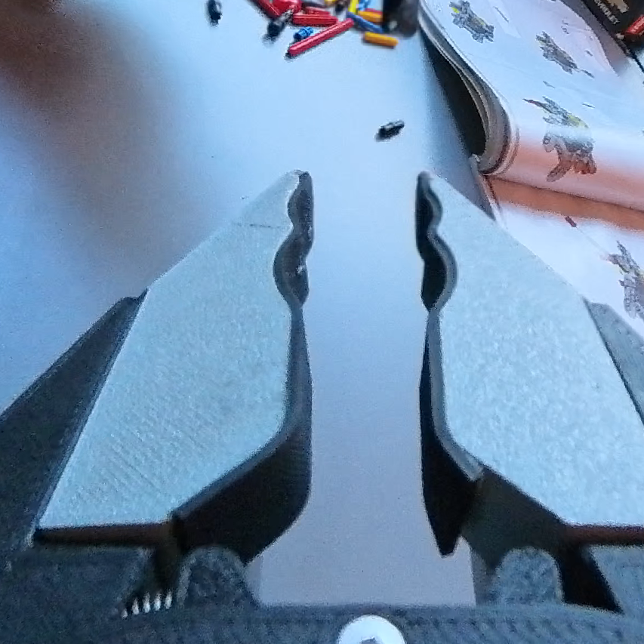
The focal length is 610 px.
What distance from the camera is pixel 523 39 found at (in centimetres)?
42.1

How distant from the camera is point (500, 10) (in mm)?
432

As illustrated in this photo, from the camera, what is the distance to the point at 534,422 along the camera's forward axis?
7.6cm

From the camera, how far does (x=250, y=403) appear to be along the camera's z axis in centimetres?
8.0

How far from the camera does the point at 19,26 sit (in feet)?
0.777

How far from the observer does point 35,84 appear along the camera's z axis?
0.227 m

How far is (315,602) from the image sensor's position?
184 millimetres

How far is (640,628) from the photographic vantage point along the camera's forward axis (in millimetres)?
54

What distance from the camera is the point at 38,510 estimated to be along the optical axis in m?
0.070
